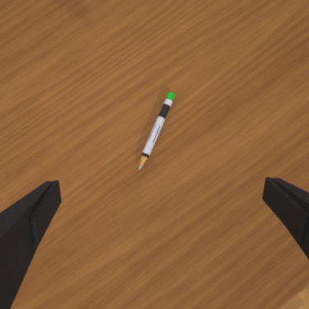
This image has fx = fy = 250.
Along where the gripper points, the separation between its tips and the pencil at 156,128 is 13.0 cm.
